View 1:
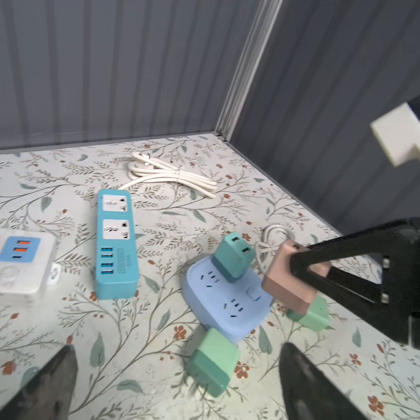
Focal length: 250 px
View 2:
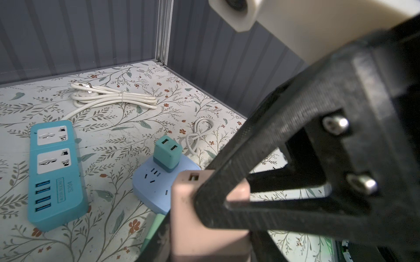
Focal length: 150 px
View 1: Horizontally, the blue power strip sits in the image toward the left.
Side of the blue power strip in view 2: left.
